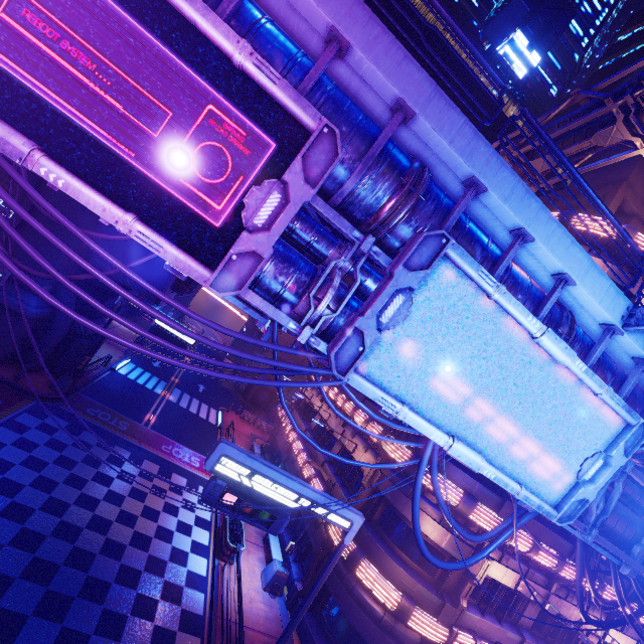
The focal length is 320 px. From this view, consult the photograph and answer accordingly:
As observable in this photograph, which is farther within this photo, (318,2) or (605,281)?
(605,281)

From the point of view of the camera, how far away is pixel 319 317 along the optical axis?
255 inches

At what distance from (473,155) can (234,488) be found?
981 centimetres

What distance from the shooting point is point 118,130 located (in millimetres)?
4418

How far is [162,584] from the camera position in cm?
1270

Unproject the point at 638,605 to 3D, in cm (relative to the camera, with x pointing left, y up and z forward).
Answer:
(-1556, -1392, 1583)

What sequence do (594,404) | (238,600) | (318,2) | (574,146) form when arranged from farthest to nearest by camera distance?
(574,146) > (238,600) > (594,404) > (318,2)

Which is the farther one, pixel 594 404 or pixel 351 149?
pixel 594 404

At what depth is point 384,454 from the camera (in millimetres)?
16016

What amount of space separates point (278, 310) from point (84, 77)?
417 centimetres

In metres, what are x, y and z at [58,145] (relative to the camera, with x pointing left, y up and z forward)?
(3.55, 2.38, 4.34)

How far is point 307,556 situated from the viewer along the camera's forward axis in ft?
57.7

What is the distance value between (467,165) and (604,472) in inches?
298

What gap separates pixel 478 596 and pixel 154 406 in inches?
961

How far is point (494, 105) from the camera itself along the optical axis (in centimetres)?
7206

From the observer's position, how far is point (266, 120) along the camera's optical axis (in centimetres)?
471

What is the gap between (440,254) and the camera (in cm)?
546

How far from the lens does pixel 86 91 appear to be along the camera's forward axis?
14.0ft

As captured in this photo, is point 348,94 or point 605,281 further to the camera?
point 605,281

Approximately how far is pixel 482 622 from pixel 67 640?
15.3 meters

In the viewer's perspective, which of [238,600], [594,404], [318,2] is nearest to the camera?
[318,2]

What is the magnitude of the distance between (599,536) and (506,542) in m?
4.94

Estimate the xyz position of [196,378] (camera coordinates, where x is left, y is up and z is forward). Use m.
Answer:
(15.61, -7.08, 40.12)
